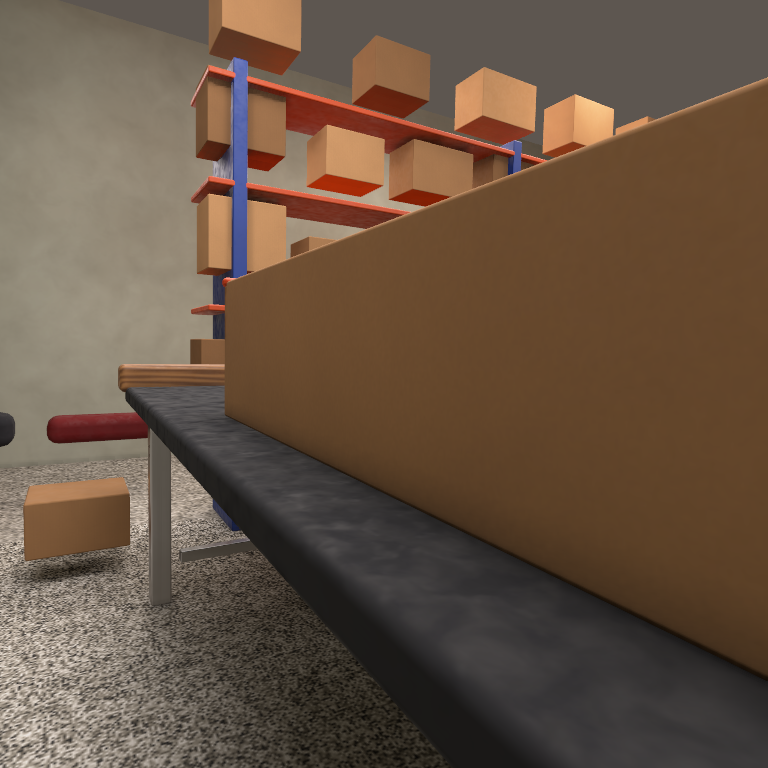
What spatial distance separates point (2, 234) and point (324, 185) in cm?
248.9

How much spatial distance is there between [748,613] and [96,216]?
184.51 inches

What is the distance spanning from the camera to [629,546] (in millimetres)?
325

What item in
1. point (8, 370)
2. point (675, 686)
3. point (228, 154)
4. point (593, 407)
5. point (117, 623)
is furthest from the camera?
point (8, 370)

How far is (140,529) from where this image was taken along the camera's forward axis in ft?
8.75

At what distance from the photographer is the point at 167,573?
1904 mm

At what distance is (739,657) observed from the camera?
0.27 metres

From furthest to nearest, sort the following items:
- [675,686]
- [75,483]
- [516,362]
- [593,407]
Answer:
[75,483] → [516,362] → [593,407] → [675,686]

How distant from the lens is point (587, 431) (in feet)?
1.15

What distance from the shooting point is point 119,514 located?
2.13m

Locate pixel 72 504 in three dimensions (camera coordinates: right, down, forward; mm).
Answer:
(-1206, 466, 2048)

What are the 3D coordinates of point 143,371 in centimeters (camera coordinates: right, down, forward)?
(-87.0, -4.5, 191.3)

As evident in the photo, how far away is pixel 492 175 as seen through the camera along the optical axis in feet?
11.20

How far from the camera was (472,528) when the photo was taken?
1.488ft

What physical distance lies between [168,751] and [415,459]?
116.7cm

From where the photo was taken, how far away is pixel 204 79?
8.312 ft

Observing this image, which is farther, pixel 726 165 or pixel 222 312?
pixel 222 312

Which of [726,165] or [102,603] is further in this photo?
[102,603]

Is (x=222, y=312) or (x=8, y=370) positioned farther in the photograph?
(x=8, y=370)

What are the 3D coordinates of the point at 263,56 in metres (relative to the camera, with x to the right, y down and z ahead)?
(-0.613, -1.665, 2.691)

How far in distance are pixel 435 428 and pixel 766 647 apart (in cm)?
28.9

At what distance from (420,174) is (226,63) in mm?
2500

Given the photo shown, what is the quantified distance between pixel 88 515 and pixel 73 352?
242.4cm
